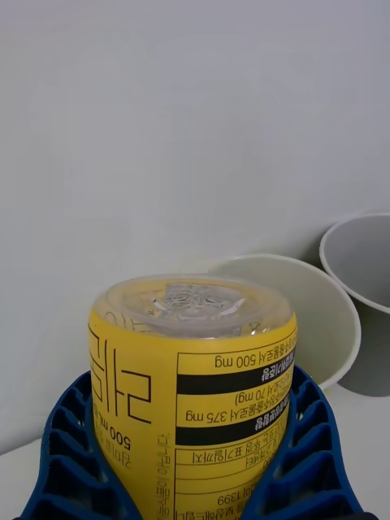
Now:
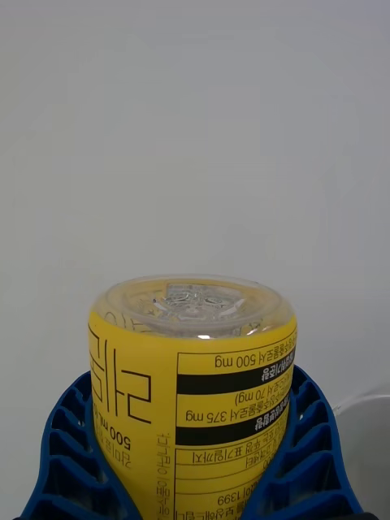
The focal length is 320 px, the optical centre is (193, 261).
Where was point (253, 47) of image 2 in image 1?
out of view
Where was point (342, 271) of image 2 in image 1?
[380, 96]
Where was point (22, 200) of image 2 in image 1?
out of view
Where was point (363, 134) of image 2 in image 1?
out of view
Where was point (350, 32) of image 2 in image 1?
out of view
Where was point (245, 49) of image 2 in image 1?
out of view
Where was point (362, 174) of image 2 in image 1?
out of view
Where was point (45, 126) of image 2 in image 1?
out of view
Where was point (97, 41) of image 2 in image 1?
out of view
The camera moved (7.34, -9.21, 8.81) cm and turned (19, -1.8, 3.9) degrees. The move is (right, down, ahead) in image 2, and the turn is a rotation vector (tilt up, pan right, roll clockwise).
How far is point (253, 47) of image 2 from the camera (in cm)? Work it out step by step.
Same point in image 1: out of view, so can't triangulate
Estimated depth ≈ 30.0 cm
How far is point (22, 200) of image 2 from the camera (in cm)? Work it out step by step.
Same point in image 1: out of view, so can't triangulate
Estimated depth ≈ 30.0 cm
